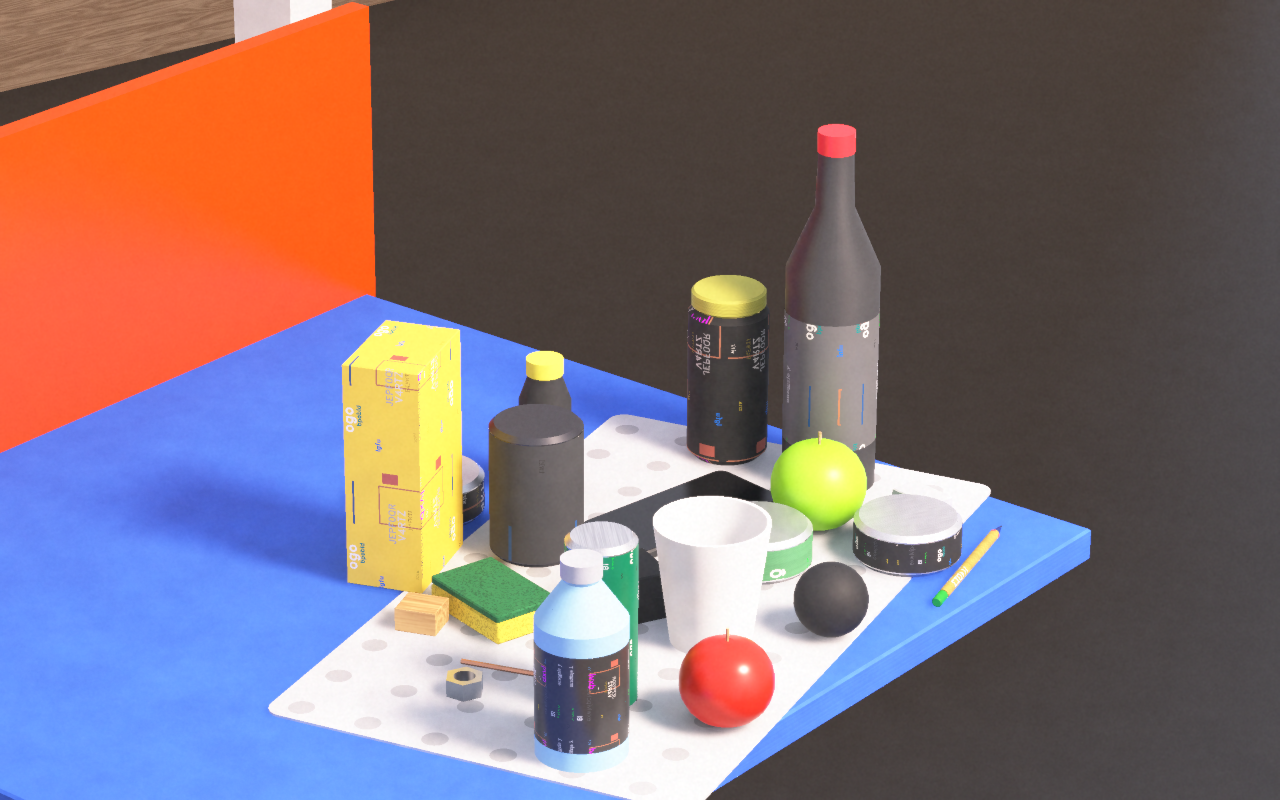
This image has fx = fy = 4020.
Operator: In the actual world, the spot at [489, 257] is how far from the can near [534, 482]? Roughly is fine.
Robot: My estimate is 9ft.
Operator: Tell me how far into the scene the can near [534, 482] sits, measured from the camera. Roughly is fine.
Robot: Estimated at 10ft.
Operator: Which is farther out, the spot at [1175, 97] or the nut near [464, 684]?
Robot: The spot at [1175, 97] is deeper.
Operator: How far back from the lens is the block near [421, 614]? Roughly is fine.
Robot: 10ft from the camera.
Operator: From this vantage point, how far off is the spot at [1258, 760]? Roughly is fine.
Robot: Approximately 15ft.
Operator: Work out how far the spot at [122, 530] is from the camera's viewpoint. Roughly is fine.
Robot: It's roughly 10ft from the lens.
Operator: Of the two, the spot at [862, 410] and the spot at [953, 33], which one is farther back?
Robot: It's the spot at [953, 33].
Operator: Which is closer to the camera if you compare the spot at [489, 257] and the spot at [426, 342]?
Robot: The spot at [426, 342], by the look of it.
